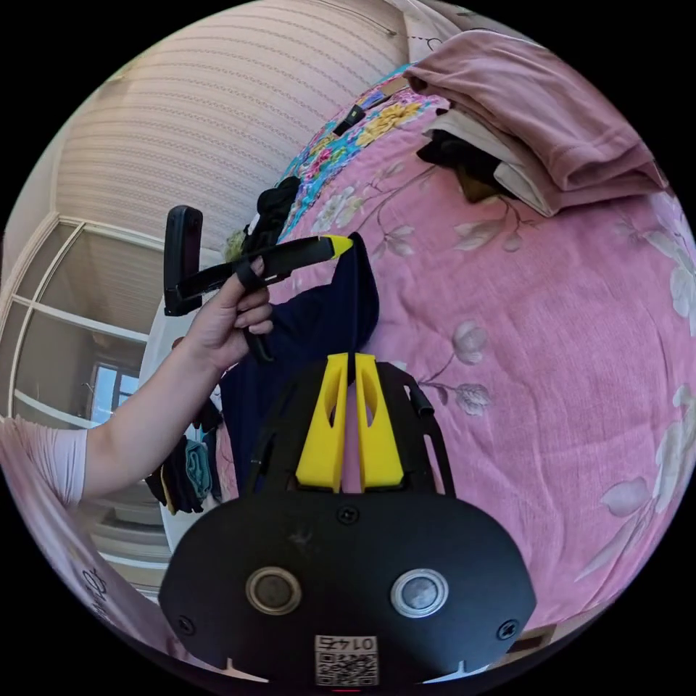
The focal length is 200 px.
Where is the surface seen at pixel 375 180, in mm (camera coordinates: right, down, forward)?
(39, -259, 233)

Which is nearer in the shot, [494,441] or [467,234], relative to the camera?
[494,441]

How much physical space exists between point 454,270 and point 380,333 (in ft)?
0.286

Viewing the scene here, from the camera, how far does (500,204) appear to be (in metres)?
0.115

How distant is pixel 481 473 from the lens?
0.331 ft

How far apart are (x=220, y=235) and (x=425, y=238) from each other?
69.32 inches

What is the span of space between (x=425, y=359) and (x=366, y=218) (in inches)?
7.97

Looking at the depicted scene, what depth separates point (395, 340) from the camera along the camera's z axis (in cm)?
17.6

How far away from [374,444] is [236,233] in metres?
1.252

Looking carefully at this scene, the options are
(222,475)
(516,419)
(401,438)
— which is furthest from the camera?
(222,475)

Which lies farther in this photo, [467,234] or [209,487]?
[209,487]

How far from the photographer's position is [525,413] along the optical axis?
90 millimetres

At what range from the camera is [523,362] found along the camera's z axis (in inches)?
3.81

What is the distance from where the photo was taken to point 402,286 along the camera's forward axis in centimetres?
18.1

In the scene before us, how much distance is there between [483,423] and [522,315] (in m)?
0.074

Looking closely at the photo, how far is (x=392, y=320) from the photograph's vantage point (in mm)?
183

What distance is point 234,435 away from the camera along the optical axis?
1.370 feet

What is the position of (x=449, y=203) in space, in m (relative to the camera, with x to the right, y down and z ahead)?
(0.098, -0.150, 0.152)

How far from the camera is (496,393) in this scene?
0.350 ft

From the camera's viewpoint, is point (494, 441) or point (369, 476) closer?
point (369, 476)

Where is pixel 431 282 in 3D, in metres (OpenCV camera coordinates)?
(0.070, -0.063, 0.159)

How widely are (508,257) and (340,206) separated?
0.279 metres

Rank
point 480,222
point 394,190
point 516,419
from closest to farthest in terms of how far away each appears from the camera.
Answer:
point 516,419
point 480,222
point 394,190
